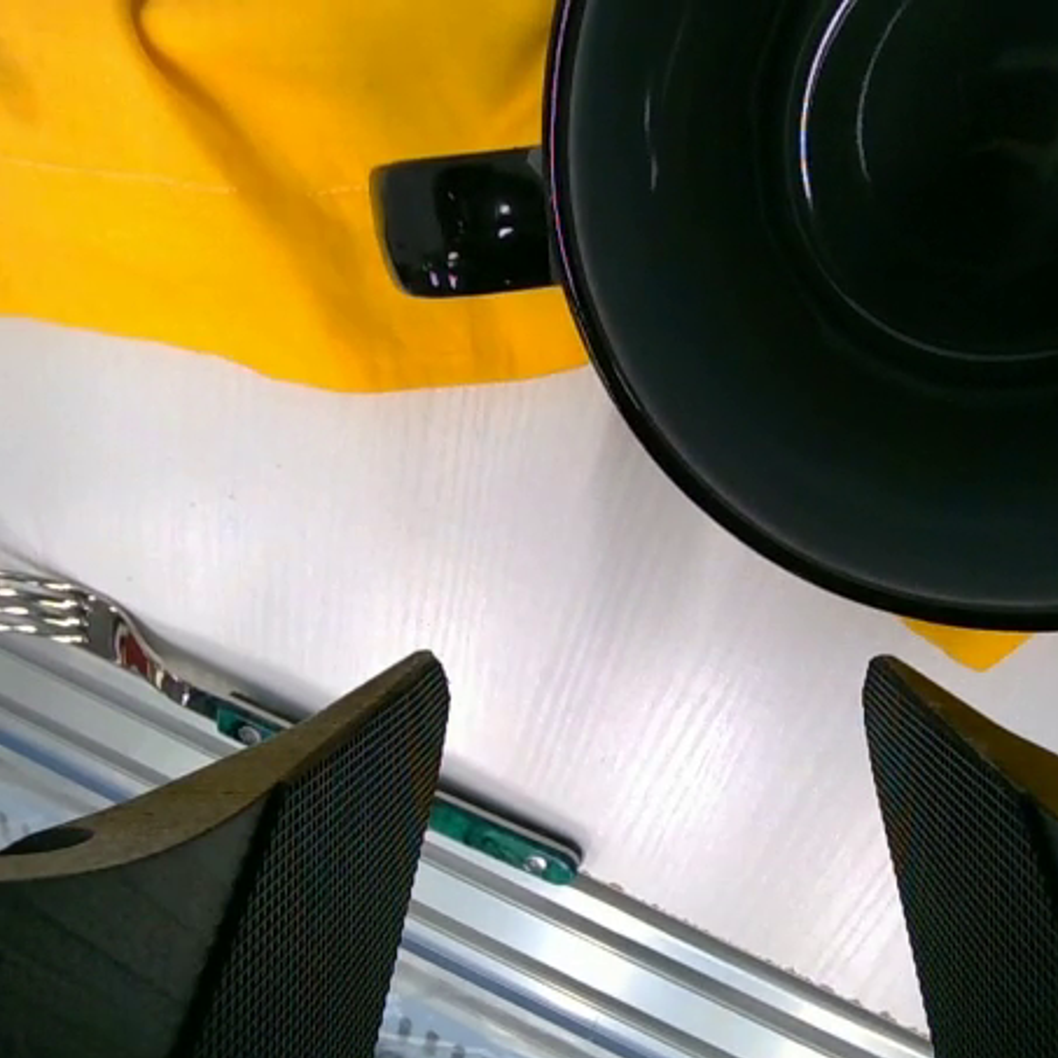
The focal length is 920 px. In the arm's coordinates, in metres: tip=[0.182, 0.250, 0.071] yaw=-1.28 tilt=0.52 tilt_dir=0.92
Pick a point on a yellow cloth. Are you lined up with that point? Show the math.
Yellow cloth: at (141, 169)
Going straight down, the gripper lands at: (739, 530)
Gap right in the picture ≈ -0.130 m
Gap up in the picture ≈ 0.070 m
Picture right, in the arm's axes = (cos(yaw), sin(yaw)) = (cos(-1.28), sin(-1.28)) = (0.287, -0.958)
Picture up, in the arm's axes = (-sin(yaw), cos(yaw)) = (0.958, 0.287)
Move = gap right * picture right + gap up * picture up = -0.130 * (0.287, -0.958) + 0.070 * (0.958, 0.287) = (0.030, 0.145) m
New position = tip + move = (0.182, 0.250) + (0.030, 0.145) = (0.212, 0.395) m
Length of the move = sqrt(0.030^2 + 0.145^2) = 0.148 m
Lined up (within 0.02 m)? 0.148 >= 0.02, so no
